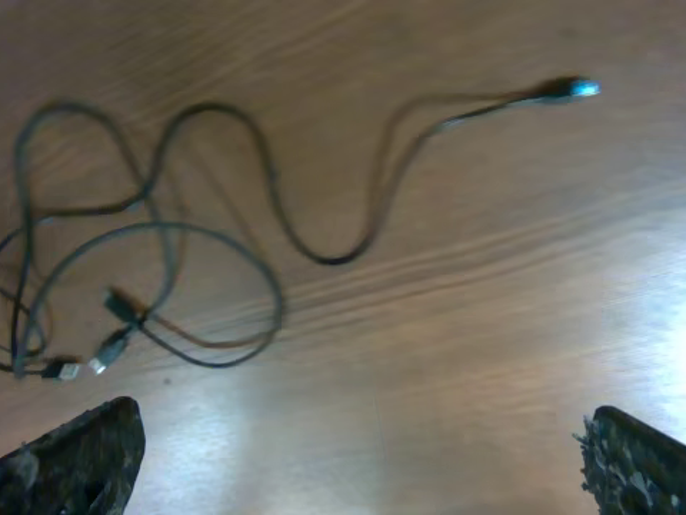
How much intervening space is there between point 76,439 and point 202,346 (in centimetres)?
29.8

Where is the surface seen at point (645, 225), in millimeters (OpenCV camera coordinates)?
(176, -19, 258)

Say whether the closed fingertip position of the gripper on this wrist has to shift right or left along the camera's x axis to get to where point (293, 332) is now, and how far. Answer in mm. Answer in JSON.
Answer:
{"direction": "left", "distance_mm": 40}

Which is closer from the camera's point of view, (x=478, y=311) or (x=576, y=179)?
(x=576, y=179)

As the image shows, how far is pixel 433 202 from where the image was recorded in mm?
284

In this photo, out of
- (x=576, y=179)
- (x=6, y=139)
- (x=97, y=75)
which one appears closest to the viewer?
(x=576, y=179)

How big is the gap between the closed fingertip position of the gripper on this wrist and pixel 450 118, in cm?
21.3

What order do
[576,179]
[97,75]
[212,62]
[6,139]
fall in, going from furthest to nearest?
[6,139], [97,75], [212,62], [576,179]

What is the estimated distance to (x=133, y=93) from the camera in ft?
1.008

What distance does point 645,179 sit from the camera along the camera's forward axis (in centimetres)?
25.0

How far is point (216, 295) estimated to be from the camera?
345 mm

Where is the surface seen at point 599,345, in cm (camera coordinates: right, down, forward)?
(16.5, 5.7, 28.9)

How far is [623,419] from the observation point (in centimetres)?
8.1

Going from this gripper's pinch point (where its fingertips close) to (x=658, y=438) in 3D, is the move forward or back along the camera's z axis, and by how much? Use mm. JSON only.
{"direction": "back", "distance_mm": 22}

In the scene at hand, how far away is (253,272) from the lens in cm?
33.1

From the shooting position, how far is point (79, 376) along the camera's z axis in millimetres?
408

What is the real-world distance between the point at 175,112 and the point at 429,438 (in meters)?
0.290

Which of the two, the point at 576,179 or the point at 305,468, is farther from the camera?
the point at 305,468

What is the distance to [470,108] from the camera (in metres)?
0.261

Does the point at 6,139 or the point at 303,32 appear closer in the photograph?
the point at 303,32

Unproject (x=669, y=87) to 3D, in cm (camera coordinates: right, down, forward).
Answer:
(17.2, -8.9, 23.3)

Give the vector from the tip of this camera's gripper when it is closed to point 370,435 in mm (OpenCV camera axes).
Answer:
(17, 102, 261)

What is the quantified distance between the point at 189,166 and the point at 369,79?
0.134 meters

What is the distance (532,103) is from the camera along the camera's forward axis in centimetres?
25.2

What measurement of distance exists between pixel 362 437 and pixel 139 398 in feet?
0.630

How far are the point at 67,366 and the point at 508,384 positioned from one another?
0.357 metres

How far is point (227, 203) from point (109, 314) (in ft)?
0.477
